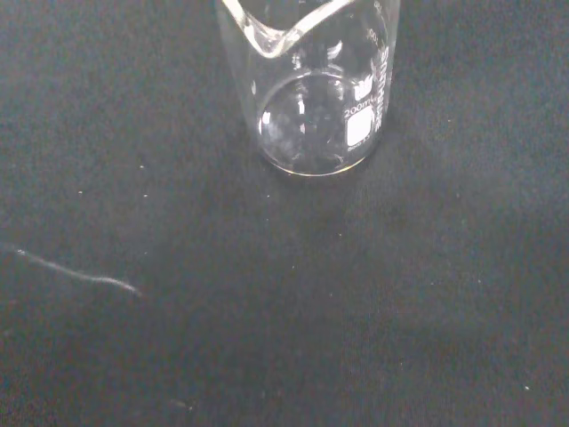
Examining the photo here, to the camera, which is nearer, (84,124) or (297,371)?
(297,371)

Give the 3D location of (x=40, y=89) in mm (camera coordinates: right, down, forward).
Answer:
(-125, -64, 279)

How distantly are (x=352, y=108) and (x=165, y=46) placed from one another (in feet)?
0.414

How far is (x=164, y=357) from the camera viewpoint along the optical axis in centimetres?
21.2

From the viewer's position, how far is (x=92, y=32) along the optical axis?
0.963 ft

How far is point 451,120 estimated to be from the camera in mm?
249

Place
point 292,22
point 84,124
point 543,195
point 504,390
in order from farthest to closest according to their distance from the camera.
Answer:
1. point 84,124
2. point 543,195
3. point 504,390
4. point 292,22

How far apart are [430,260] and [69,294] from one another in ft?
0.488

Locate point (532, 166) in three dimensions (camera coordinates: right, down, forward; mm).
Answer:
(105, -20, 235)

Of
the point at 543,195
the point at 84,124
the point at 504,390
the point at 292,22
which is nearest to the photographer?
the point at 292,22

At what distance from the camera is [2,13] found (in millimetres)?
306

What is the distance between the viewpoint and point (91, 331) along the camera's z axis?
0.219 meters

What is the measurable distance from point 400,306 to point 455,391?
36 mm

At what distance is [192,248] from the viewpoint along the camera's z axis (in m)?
0.231

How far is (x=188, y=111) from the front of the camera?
10.41 inches

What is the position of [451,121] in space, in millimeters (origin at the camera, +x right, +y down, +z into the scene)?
(75, -42, 249)

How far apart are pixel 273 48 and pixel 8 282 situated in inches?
5.99

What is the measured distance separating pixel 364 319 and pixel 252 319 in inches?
1.73

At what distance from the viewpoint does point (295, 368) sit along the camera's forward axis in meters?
0.205

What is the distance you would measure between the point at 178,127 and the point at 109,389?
0.397 ft

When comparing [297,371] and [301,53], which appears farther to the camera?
[297,371]

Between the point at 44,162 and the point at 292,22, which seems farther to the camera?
the point at 44,162

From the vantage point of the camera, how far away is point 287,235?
0.230m
